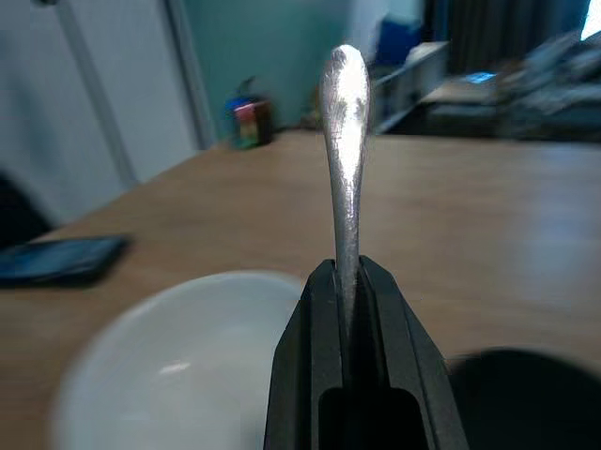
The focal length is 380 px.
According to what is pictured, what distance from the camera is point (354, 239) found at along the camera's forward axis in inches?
3.98

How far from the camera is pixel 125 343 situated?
9.18 inches

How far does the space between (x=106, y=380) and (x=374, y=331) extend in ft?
0.666

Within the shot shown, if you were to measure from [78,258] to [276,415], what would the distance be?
0.418 metres

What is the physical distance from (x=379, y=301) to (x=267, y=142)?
67.5 centimetres

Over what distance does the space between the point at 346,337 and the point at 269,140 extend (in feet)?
2.217

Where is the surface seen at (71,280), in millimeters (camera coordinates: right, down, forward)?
(-230, 62, 384)

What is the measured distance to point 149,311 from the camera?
0.246m

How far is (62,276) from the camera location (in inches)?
15.08

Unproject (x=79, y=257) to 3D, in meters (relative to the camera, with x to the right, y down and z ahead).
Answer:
(-0.237, 0.041, 0.409)

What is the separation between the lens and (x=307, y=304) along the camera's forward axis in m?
0.082

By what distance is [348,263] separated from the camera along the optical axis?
9.6 cm

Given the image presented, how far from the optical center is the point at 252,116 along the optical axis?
70.3 centimetres

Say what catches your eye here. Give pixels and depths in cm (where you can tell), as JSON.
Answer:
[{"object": "white bowl", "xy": [177, 367]}, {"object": "spoon", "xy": [342, 142], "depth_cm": 10.9}]

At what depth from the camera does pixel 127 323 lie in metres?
0.239
